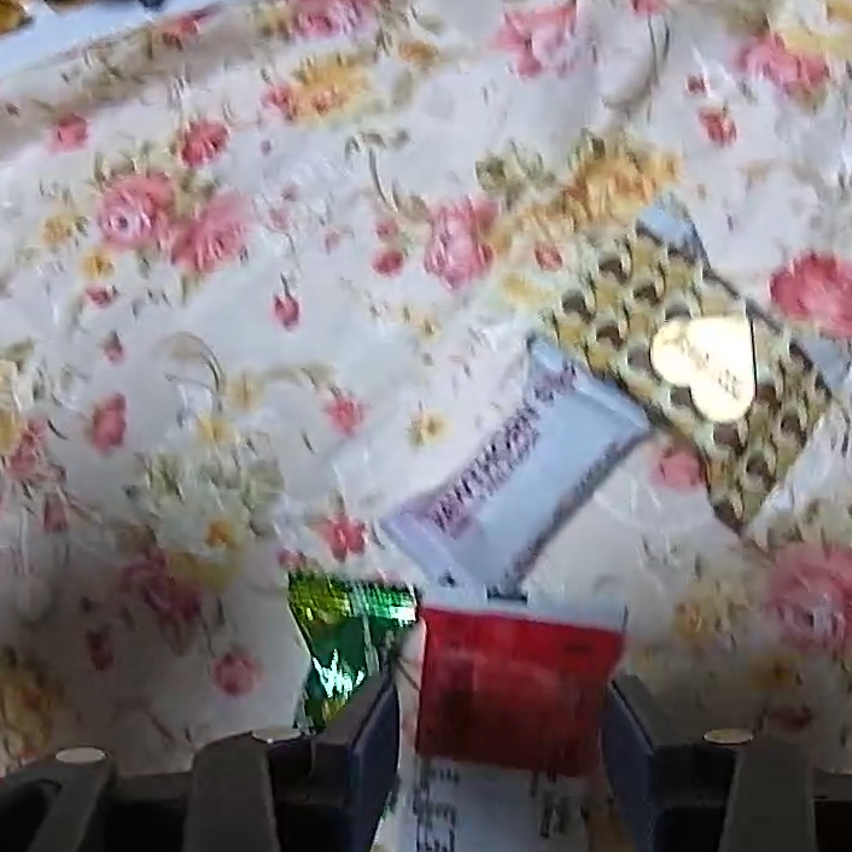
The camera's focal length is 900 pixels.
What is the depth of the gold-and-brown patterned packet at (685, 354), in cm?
21.7
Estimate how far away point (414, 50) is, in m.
0.24
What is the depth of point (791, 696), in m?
0.20
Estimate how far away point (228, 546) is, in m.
0.23
